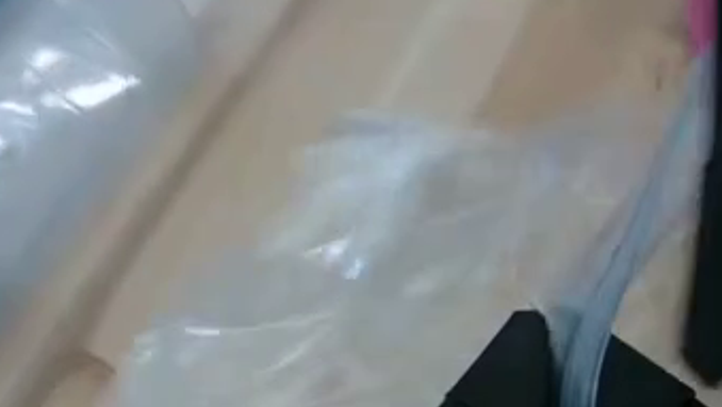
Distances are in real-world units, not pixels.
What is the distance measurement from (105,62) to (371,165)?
13.5 cm

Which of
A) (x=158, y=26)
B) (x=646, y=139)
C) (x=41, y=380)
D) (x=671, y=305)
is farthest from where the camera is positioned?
(x=158, y=26)

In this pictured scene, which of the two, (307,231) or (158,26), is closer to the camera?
(307,231)

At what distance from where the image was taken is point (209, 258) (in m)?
0.308

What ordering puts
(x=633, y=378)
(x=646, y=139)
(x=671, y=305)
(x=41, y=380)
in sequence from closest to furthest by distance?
(x=633, y=378), (x=671, y=305), (x=646, y=139), (x=41, y=380)

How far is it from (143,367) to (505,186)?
0.540 feet

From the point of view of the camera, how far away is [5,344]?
32.1cm

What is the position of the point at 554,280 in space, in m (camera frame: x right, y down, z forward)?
(0.073, 0.029, 0.251)

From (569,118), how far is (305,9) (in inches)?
6.14

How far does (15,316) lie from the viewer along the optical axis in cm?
32.7

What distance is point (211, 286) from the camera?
0.986 ft

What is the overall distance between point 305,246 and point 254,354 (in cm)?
4.9

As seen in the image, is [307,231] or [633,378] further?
[307,231]

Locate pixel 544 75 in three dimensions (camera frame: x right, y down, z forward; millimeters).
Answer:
(81, -56, 298)

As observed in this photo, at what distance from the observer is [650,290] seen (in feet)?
0.776

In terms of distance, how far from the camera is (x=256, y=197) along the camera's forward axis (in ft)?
1.036

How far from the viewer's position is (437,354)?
25.3cm

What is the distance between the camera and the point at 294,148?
323 millimetres

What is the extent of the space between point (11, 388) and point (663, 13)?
323mm

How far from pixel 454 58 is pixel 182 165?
13.7 centimetres

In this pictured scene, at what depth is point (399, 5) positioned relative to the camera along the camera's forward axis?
0.346 metres

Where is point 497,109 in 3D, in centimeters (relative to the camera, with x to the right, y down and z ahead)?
(6.0, -4.1, 29.7)

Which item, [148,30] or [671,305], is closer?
[671,305]
